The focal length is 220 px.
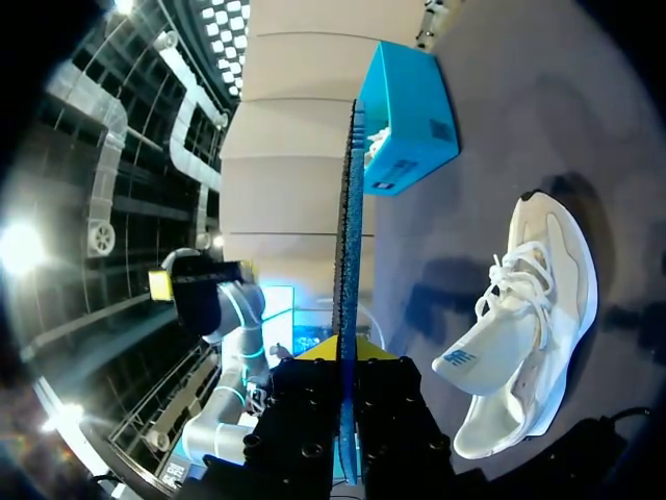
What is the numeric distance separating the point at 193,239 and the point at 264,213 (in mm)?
4851

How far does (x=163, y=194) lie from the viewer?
361.4 centimetres

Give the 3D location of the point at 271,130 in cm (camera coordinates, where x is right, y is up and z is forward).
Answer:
(-67.7, 111.0, 162.4)

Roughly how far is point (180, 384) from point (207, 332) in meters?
6.87

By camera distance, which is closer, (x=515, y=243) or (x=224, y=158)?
(x=515, y=243)

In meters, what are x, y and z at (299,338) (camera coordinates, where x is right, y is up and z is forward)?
(-0.487, -0.818, 2.058)

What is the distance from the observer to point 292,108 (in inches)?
67.11

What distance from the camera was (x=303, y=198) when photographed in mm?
1768

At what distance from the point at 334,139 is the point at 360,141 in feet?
6.13

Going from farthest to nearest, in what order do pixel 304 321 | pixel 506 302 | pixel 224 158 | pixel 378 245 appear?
pixel 304 321, pixel 224 158, pixel 378 245, pixel 506 302

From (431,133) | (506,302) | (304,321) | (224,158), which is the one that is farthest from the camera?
(304,321)

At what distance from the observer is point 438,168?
414 millimetres

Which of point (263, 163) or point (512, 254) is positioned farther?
point (263, 163)

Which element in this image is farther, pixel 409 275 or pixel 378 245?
pixel 378 245

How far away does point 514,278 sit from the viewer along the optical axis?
0.15 meters

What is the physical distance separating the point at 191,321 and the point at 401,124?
1.426 ft

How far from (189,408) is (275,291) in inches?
233.66

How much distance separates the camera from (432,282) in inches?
17.94

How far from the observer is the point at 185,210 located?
14.963 feet

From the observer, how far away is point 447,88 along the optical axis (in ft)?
1.06

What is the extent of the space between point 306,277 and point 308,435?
6.465ft

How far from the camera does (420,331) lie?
19.42 inches

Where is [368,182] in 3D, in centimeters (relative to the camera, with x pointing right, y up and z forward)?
(5.6, 19.6, 55.8)
